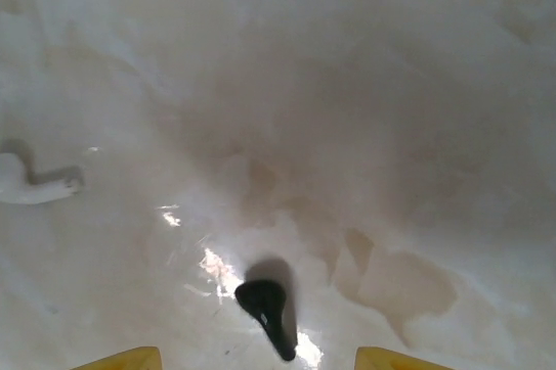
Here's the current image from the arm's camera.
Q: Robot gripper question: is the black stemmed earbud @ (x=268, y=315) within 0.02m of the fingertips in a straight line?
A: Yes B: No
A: B
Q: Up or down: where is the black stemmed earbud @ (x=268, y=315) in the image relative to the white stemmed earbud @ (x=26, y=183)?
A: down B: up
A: A
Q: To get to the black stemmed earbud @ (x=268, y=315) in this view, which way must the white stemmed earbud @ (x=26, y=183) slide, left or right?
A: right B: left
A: A
